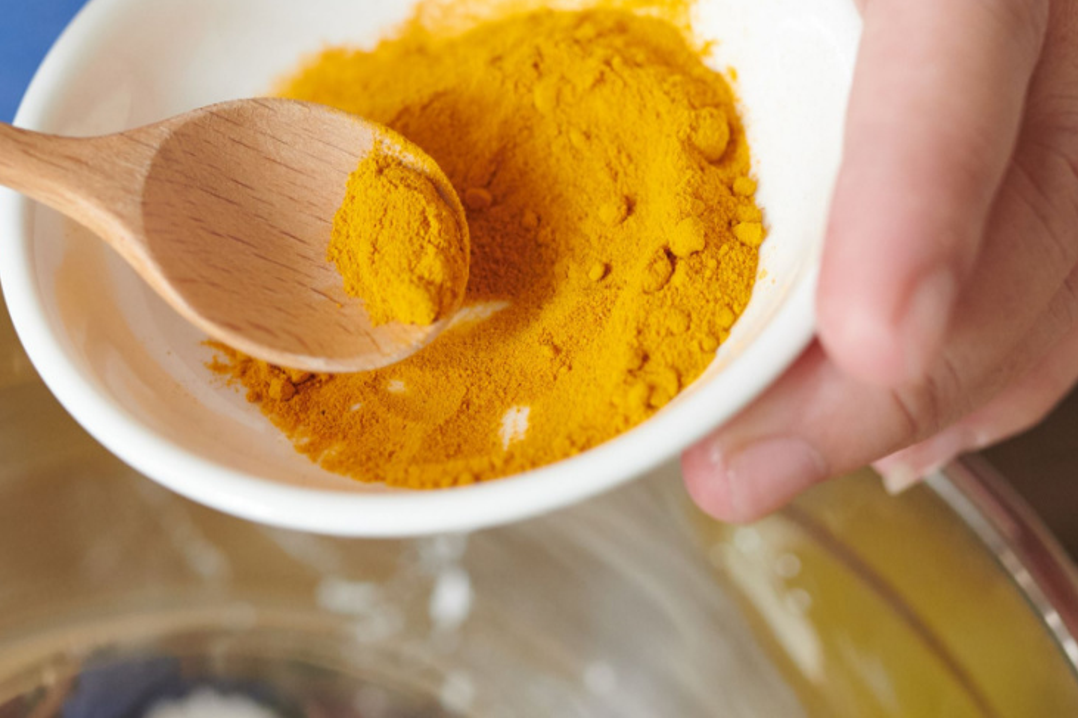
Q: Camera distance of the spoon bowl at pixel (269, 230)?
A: about 27cm
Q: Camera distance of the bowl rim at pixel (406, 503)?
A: about 23cm
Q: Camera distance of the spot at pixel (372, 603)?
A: about 33cm
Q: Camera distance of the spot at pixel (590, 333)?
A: about 26cm
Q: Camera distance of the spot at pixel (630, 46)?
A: about 27cm
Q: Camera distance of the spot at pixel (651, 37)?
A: about 28cm
